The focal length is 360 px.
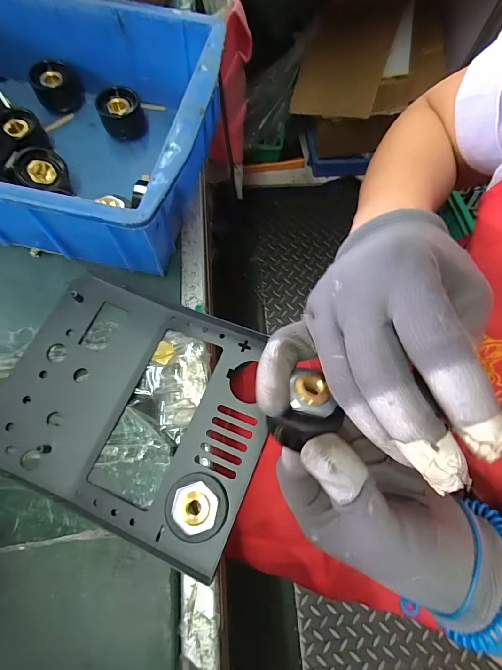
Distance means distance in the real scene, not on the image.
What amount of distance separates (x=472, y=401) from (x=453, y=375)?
0.037 feet

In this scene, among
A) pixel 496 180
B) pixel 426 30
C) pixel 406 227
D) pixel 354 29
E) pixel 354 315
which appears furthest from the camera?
pixel 354 29

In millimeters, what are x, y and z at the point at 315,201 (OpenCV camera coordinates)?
(225, -468, 1248)

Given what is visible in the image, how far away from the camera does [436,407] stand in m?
0.138

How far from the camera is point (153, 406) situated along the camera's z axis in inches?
10.25

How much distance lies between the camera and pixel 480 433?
129 millimetres

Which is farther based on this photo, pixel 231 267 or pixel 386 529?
pixel 231 267

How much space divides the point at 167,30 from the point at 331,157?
3.033 ft

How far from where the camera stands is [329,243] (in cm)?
119.8

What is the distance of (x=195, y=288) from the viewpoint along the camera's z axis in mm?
296

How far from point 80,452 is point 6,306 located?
132 millimetres

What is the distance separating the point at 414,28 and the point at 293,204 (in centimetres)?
53.9

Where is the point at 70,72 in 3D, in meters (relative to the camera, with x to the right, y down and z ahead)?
(-0.173, -0.251, 0.340)

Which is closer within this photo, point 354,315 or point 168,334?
point 354,315

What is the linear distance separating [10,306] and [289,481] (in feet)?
0.817

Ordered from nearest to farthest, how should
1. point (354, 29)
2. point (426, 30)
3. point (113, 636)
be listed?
point (113, 636) < point (426, 30) < point (354, 29)

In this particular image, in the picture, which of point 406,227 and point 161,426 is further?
point 161,426

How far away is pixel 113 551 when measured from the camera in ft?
0.737

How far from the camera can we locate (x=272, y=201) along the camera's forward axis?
1221 mm

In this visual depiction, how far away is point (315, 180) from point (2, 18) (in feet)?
3.290

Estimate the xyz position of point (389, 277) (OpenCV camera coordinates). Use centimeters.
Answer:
(5.7, -2.4, 14.6)

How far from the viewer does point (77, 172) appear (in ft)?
1.046

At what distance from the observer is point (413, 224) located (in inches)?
7.45
